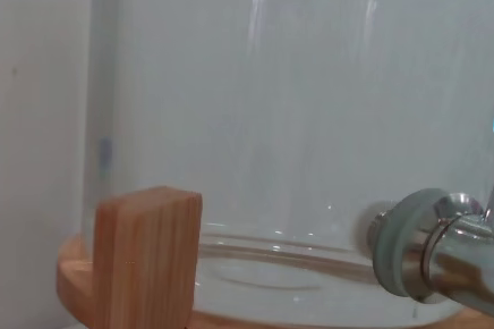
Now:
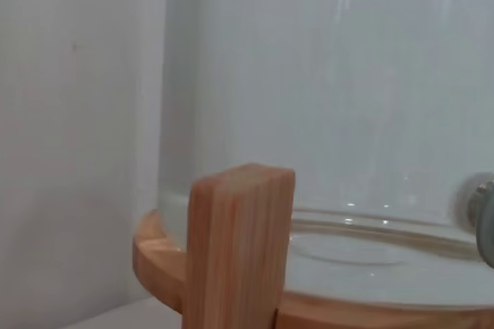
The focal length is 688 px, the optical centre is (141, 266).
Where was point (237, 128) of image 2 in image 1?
[153, 153]
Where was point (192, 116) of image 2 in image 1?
[110, 140]
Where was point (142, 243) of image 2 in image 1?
[64, 263]
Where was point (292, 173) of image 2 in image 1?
[199, 196]
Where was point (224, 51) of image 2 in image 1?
[141, 79]
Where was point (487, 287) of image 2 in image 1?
[387, 311]
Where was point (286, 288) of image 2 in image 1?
[195, 308]
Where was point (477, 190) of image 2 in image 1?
[376, 217]
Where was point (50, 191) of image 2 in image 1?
out of view
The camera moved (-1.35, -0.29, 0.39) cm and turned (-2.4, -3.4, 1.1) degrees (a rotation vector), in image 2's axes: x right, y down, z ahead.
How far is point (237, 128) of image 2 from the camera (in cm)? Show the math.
In image 1: (153, 153)
Lens distortion: small
Corrected for the turn = (153, 153) rotated by (2.4, 3.4, -1.1) degrees = (192, 122)
Shift in x = 192 - 237 = -45 px
Pixels from centre = 192 - 141 = 51 px
Depth = (focal length · move right - pixels from centre · move ahead) / shift = (688 · (-1.35) - 51 · 0.39) / (-45) = (-928.8 - 19.89) / (-45) = -948.69 / (-45) = 21.1 cm
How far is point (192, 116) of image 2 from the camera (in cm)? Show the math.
In image 1: (110, 140)
Lens distortion: small
Corrected for the turn = (110, 140) rotated by (2.4, 3.4, -1.1) degrees = (148, 110)
Shift in x = 148 - 192 = -44 px
Pixels from centre = 148 - 141 = 7 px
Depth = (focal length · move right - pixels from centre · move ahead) / shift = (688 · (-1.35) - 7 · 0.39) / (-44) = (-928.8 - 2.73) / (-44) = -931.53 / (-44) = 21.2 cm
